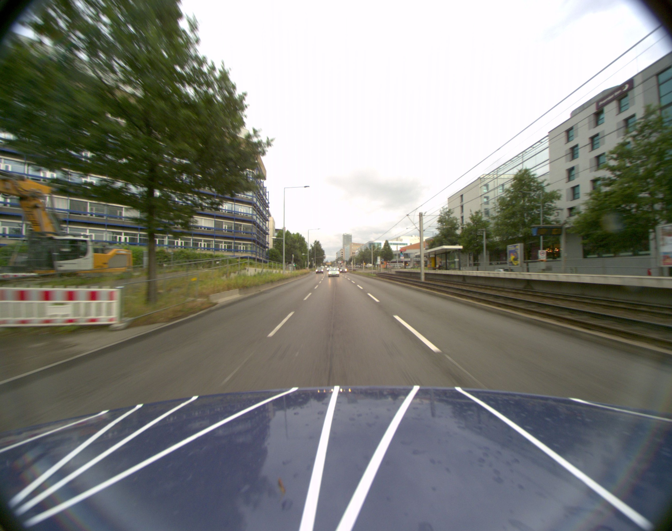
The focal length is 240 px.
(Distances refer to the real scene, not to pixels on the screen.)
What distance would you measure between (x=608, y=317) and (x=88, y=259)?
23245mm

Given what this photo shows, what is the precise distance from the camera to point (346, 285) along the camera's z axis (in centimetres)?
1947

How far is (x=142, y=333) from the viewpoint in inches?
253

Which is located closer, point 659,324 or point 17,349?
point 17,349

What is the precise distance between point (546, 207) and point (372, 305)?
37328 millimetres

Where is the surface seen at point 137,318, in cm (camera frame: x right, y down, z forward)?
(-592, 149, 699)

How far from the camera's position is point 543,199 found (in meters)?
30.7

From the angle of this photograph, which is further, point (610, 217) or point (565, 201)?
point (565, 201)

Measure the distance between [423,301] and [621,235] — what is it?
76.5 feet

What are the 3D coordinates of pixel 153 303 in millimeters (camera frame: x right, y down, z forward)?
(-6397, 1220, 8198)

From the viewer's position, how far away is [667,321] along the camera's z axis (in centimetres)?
703

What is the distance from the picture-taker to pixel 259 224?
5368 centimetres

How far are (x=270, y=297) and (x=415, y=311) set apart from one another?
8524 mm

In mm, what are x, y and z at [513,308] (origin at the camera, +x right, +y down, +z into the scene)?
(7217, 1672, 9676)

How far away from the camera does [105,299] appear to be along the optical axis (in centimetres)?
590

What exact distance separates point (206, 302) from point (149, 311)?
1960mm

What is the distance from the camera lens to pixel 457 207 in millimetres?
64102

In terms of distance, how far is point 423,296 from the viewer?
12071 millimetres

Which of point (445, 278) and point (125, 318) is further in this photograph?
point (445, 278)

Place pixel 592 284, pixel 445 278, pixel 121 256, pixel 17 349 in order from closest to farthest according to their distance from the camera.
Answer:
pixel 17 349 < pixel 592 284 < pixel 121 256 < pixel 445 278

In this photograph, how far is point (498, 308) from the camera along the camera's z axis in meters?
9.19

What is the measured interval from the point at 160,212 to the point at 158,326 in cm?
351

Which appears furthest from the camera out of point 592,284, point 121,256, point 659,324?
point 121,256
